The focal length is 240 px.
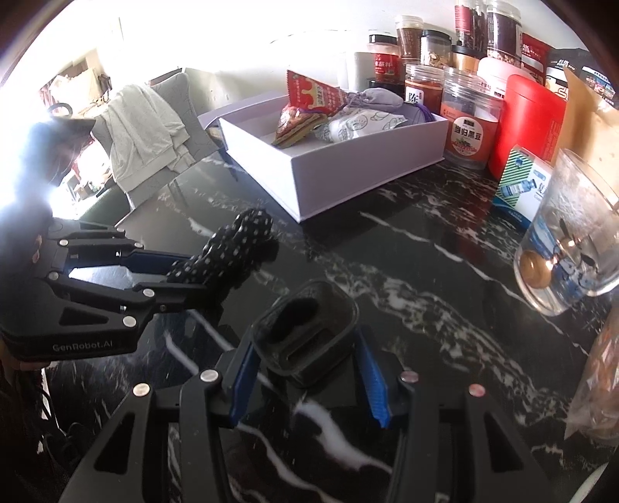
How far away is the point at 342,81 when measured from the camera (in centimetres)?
35.1

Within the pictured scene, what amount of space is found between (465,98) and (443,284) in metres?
0.235

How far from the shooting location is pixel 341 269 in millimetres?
170

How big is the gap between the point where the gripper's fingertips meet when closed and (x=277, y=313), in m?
0.031

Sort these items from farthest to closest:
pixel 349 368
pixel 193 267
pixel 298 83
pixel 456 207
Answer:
pixel 298 83 > pixel 456 207 > pixel 193 267 > pixel 349 368

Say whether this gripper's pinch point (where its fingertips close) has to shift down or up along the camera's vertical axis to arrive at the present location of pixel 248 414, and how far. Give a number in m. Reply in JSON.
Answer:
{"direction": "down", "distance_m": 0.048}

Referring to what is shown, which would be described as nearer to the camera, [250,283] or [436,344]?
[436,344]

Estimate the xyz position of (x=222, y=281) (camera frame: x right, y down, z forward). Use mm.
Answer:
(-64, 11, 170)

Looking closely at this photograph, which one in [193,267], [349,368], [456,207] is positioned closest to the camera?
[349,368]

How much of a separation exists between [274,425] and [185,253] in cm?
16.4

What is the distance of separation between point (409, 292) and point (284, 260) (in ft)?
0.311

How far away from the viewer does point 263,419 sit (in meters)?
0.112

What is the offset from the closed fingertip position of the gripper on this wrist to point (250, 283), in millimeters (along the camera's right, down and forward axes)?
(-43, -25, 41)

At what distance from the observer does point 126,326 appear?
0.085m

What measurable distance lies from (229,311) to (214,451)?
0.384 ft

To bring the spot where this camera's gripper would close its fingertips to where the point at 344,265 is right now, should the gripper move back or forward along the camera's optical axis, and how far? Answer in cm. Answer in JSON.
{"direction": "forward", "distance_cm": 4.3}

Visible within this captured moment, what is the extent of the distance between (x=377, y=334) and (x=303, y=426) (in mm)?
70

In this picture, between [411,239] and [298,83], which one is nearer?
[411,239]

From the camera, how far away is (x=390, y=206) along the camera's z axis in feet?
0.683

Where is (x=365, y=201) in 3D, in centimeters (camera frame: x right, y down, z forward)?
(5.4, -6.2, 21.5)

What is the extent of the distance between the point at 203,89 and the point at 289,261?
1.095 m

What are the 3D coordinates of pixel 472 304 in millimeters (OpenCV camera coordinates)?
(117, 27, 139)

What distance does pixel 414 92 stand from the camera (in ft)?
0.836

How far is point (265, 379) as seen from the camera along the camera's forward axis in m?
0.127

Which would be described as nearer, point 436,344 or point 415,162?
point 436,344

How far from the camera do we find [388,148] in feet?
0.655

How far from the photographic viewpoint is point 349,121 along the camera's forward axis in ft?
0.777
